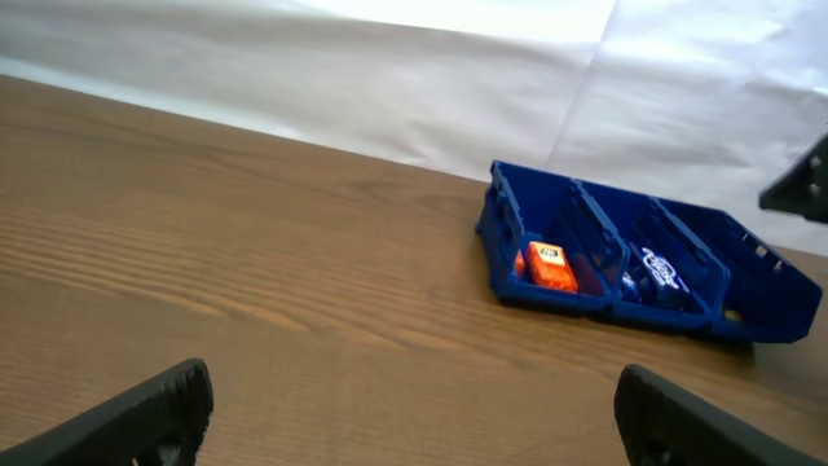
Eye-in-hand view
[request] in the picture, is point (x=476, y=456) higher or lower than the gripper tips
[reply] lower
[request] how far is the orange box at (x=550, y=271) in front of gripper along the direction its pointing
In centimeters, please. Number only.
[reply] 27.8
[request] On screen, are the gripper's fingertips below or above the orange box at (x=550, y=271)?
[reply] below
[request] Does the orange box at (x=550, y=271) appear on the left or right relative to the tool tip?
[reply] right
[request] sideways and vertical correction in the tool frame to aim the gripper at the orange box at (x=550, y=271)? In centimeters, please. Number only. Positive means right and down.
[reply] 12.0, 13.5
